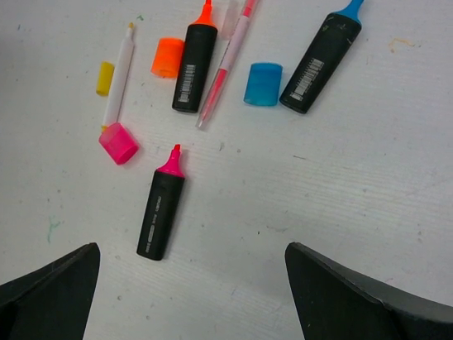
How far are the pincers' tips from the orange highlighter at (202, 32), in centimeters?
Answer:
19.9
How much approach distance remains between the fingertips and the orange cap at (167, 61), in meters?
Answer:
0.193
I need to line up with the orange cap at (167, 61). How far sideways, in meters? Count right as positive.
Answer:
-0.023
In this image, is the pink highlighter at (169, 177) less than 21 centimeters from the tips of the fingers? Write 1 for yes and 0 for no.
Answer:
1
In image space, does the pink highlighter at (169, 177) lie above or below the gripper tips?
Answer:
above
